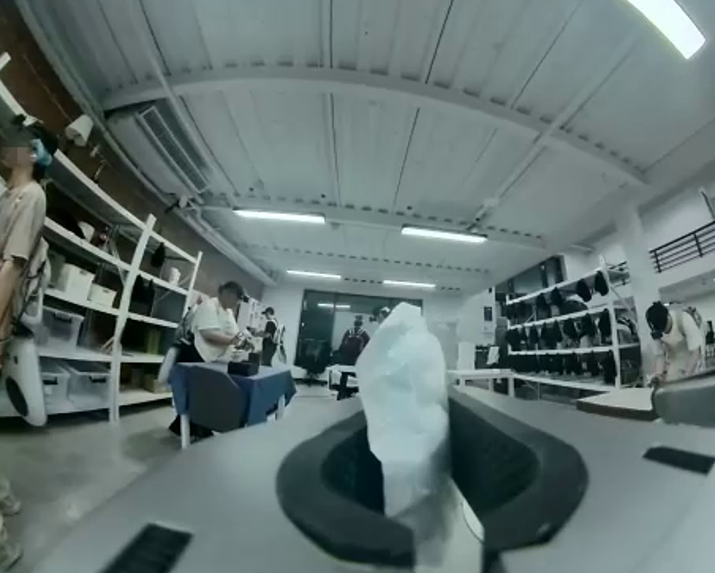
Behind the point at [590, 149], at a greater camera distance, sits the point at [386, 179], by 1.28 m.
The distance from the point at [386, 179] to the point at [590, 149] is 2.13 m.
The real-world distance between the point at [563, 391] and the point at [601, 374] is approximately 1.53 m.
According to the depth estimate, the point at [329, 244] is 4.43 m from the camera.
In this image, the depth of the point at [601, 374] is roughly 1.57 m.
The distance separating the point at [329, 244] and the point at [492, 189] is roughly 2.98 m.
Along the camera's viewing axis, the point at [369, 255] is 4.73 m out.
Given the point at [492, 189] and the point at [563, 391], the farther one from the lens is the point at [563, 391].
